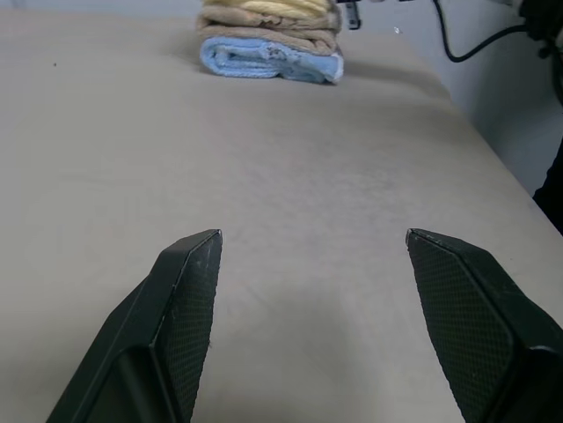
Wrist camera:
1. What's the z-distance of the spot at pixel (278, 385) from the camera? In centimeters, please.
About 11.9 centimeters
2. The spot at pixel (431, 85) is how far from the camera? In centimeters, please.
About 41.9 centimeters
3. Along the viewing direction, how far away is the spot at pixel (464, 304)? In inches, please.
About 2.8 inches
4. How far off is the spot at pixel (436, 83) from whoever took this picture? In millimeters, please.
About 423 millimeters
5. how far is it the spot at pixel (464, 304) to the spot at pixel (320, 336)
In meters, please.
About 0.076 meters
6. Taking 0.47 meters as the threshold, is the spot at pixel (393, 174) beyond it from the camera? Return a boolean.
False
